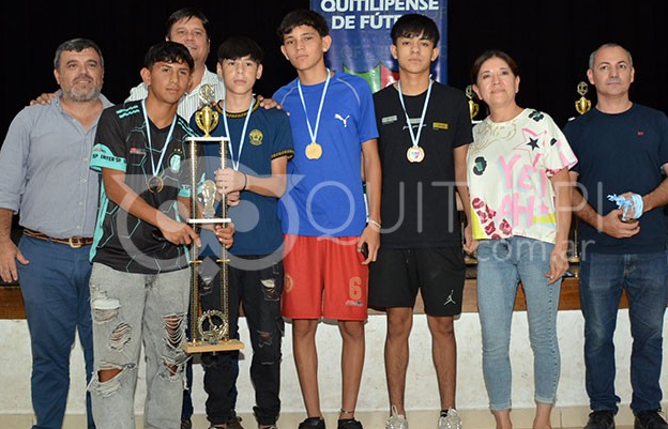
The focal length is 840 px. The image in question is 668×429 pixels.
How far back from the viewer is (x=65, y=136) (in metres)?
3.01

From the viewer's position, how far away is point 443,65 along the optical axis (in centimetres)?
587

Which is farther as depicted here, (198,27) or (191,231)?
(198,27)

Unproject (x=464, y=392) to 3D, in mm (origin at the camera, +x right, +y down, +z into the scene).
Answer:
(527, 719, 3388)

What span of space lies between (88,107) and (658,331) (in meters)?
2.27

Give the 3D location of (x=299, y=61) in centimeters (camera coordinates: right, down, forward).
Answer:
(-12, -54, 298)

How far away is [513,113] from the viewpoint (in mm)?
3020

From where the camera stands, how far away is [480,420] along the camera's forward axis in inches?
133

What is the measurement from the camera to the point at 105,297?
107 inches

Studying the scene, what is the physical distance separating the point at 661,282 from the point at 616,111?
669mm

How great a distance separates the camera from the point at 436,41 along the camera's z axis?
9.86 feet

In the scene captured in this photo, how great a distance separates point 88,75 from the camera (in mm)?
3024

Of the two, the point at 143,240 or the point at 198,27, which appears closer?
the point at 143,240

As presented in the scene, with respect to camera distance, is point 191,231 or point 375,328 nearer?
point 191,231

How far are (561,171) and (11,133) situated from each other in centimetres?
195

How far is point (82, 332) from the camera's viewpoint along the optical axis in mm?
3112

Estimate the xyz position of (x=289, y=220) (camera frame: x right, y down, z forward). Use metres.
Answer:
(-0.16, 0.02, 2.97)

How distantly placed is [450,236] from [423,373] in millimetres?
712

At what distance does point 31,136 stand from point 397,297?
1416mm

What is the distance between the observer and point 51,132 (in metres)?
3.01

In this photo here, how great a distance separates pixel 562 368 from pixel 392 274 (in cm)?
93
